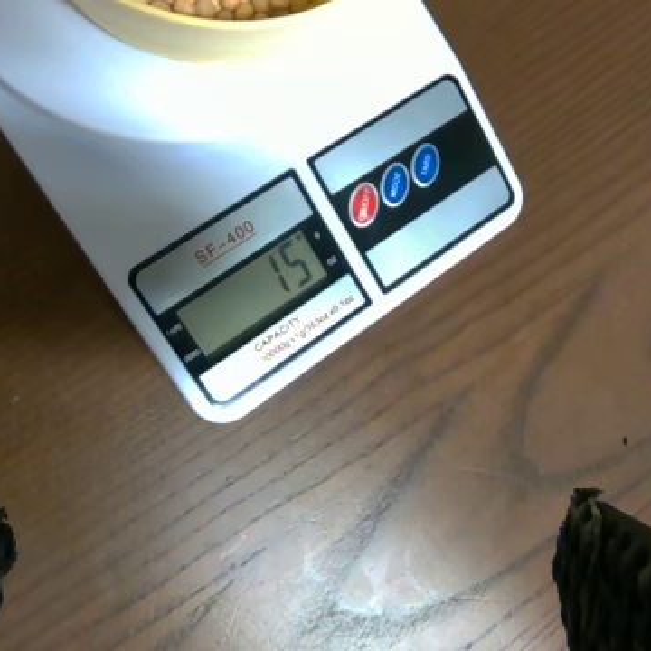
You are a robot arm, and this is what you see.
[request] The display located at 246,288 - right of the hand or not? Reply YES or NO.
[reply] NO
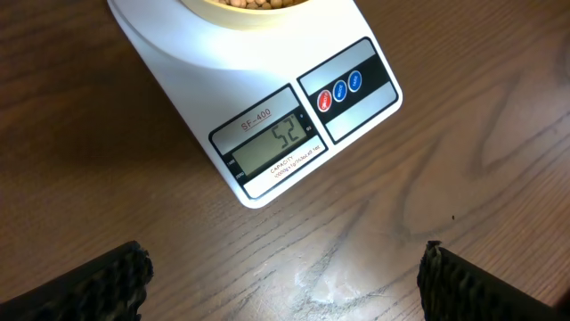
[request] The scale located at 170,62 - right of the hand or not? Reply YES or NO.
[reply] NO
